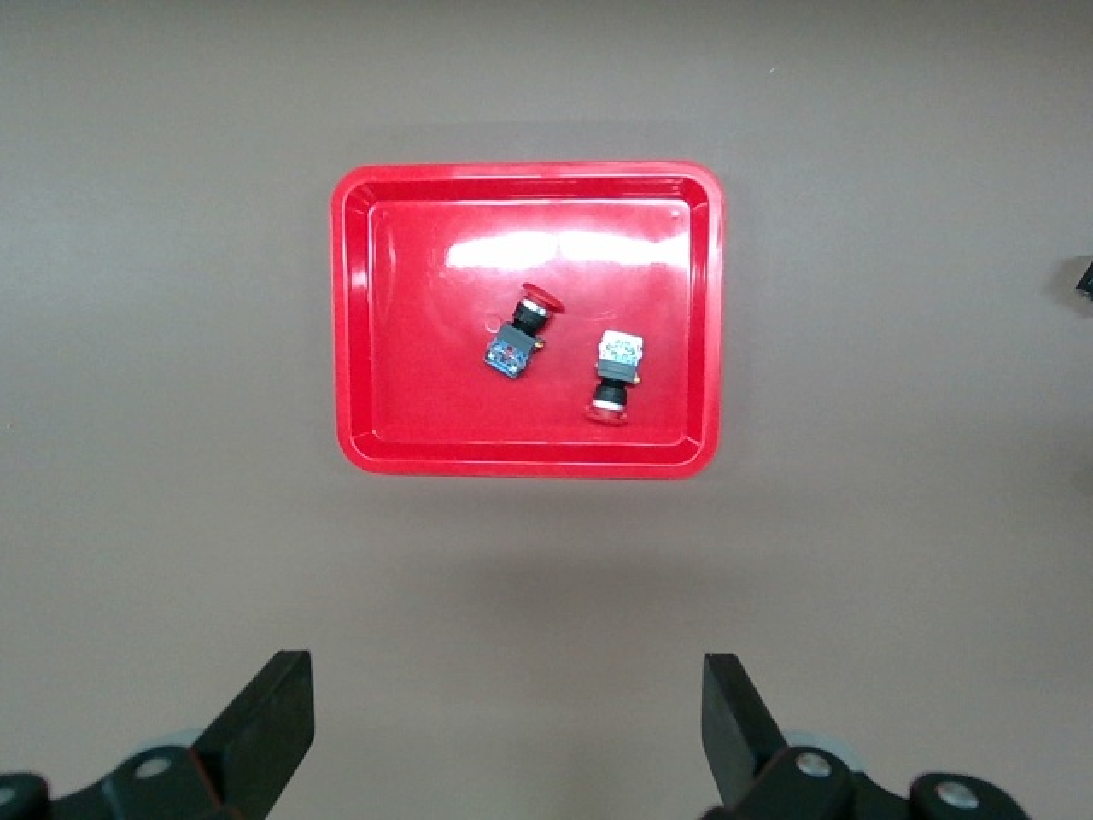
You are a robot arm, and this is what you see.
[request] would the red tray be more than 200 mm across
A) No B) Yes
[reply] B)
